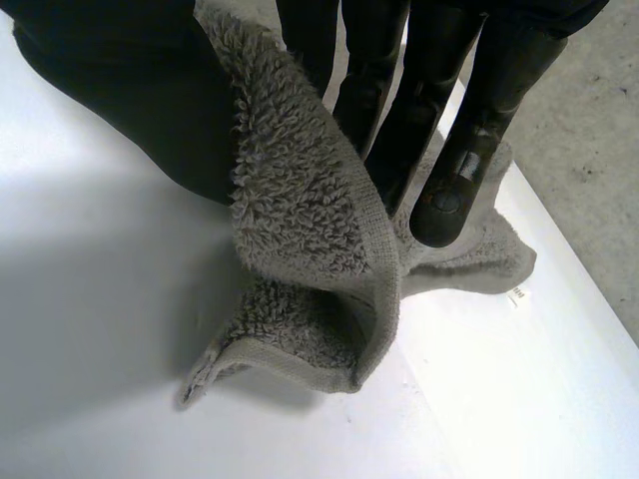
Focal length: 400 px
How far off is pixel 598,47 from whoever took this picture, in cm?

56.5

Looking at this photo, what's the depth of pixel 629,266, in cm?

57.0

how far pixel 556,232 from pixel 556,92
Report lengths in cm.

21.7

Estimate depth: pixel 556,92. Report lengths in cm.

60.5

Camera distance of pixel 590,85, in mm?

576

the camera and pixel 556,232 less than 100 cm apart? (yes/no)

yes

